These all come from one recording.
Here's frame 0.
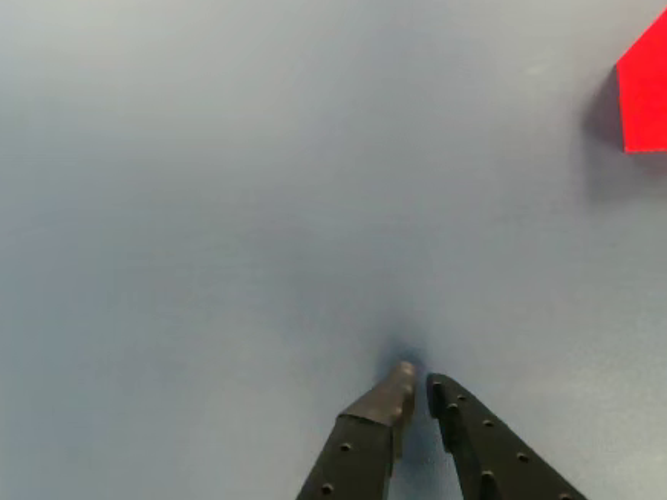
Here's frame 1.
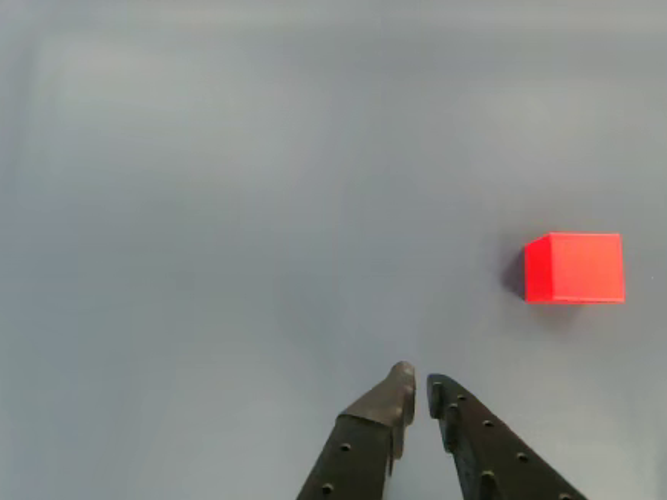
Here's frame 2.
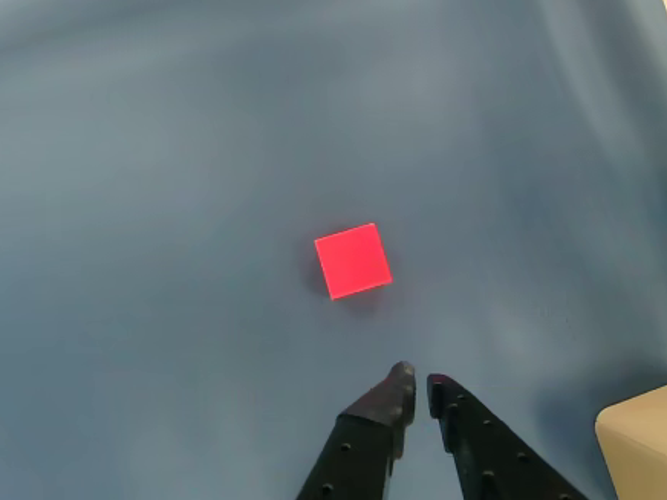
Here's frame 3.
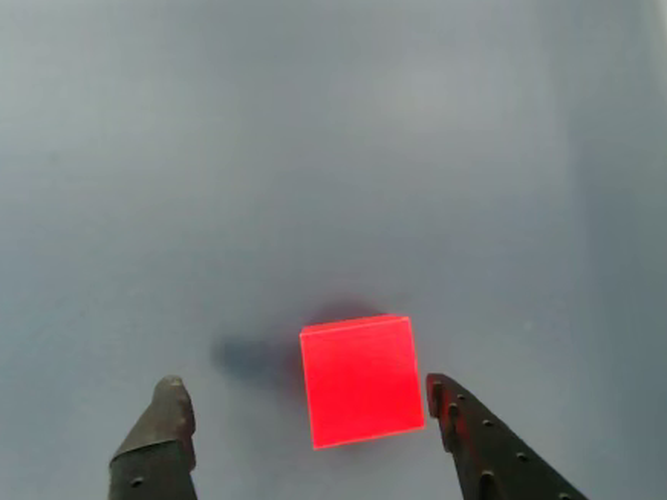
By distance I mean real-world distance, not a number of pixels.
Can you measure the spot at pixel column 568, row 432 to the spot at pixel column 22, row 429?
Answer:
I get 22.3 cm.
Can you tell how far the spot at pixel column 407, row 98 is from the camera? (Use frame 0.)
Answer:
I'd say 14.3 cm.
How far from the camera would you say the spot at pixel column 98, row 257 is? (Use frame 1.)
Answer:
That's 24.3 cm.
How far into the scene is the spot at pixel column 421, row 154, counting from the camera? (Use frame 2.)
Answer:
It's 21.5 cm away.
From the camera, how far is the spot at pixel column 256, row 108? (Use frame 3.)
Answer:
Somewhere near 16.5 cm.
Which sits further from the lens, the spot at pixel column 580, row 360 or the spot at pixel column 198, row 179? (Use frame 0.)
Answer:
The spot at pixel column 198, row 179 is the more distant one.
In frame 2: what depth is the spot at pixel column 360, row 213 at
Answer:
21.2 cm, roughly.
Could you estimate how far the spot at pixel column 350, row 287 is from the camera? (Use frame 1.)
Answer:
Roughly 22.6 cm from the viewpoint.
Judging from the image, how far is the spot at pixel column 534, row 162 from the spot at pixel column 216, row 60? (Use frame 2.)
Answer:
Around 19.0 cm, point to point.
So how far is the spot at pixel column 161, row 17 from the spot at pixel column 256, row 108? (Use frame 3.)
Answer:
About 5.2 cm.
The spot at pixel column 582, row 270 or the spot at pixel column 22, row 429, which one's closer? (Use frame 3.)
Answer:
The spot at pixel column 22, row 429, it seems.
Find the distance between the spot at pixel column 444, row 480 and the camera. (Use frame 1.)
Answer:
It's roughly 20.2 cm from the lens.
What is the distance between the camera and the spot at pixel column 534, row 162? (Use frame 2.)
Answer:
Approximately 21.5 cm.
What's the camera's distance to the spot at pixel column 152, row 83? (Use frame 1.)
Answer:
25.8 cm or so.
